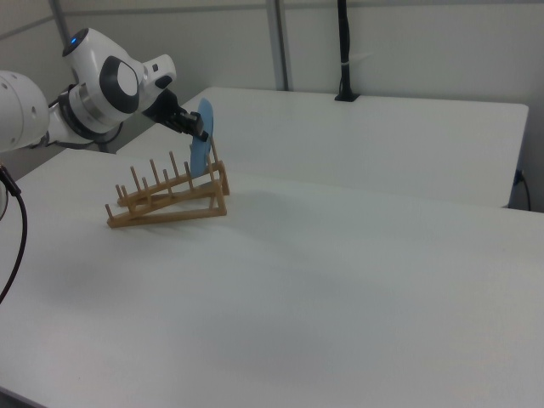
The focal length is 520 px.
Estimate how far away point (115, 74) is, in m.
0.909
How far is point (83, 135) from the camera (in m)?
0.949
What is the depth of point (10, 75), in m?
0.704
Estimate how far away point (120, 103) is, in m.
0.910
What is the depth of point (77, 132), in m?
0.940
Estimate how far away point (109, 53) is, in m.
0.946
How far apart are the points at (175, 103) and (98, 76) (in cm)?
20.8
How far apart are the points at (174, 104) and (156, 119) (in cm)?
4.9
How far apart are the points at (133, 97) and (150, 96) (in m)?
0.101
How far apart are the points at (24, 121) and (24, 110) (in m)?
0.016
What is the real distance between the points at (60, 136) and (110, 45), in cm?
19.2
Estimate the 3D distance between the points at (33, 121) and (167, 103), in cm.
38.1
